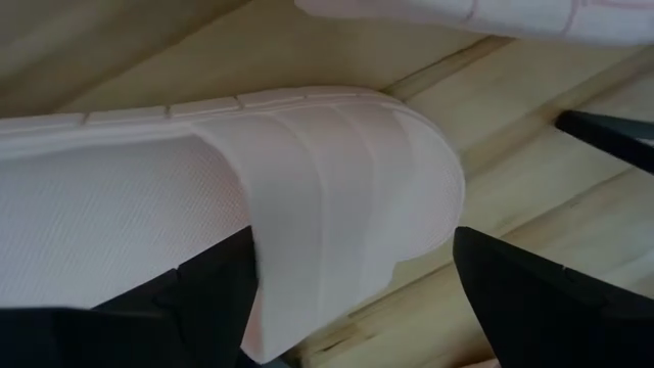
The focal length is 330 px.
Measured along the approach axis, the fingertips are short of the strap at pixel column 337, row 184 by 1cm.
